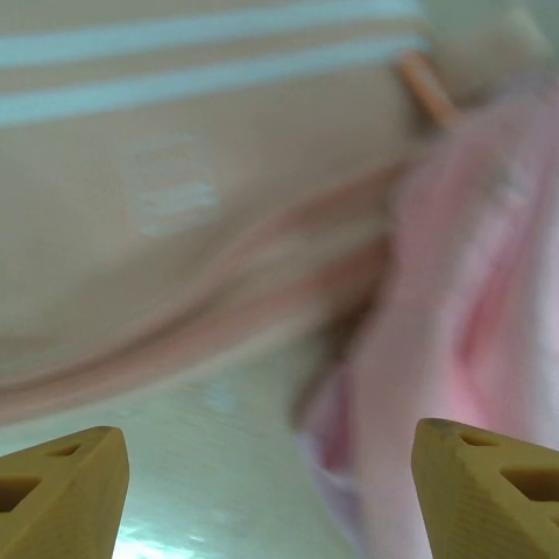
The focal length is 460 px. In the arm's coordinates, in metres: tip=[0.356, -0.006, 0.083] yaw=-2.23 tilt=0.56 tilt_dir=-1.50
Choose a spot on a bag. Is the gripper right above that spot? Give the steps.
Bag: pixel (143, 185)
Where the gripper would land: (182, 362)
Error right in the image ≈ -0.012 m
Error up in the image ≈ 0.058 m
Image right, in the arm's axes = (cos(yaw), sin(yaw)) = (cos(-2.23), sin(-2.23)) = (-0.612, -0.790)
Image up, in the arm's axes = (-sin(yaw), cos(yaw)) = (0.790, -0.612)
Move = error right × image right + error up × image up = -0.012 × (-0.612, -0.790) + 0.058 × (0.790, -0.612) = (0.053, -0.026) m
Goal = tip + move = (0.356, -0.006) + (0.053, -0.026) = (0.409, -0.032) m
Distance to move = √(0.053² + (-0.026)²) = 0.059 m
Lined up (within 0.02 m)? 0.059 ≥ 0.02, so no
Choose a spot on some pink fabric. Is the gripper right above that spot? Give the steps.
Pink fabric: pixel (469, 348)
Where the gripper would land: (182, 362)
Error right in the image ≈ 0.077 m
Error up in the image ≈ 0.008 m
Image right, in the arm's axes = (cos(yaw), sin(yaw)) = (cos(-2.23), sin(-2.23)) = (-0.612, -0.790)
Image up, in the arm's axes = (-sin(yaw), cos(yaw)) = (0.790, -0.612)
Move = error right × image right + error up × image up = 0.077 × (-0.612, -0.790) + 0.008 × (0.790, -0.612) = (-0.041, -0.066) m
Goal = tip + move = (0.356, -0.006) + (-0.041, -0.066) = (0.315, -0.072) m
Distance to move = √((-0.041)² + (-0.066)²) = 0.078 m
Lined up (within 0.02 m)? 0.078 ≥ 0.02, so no
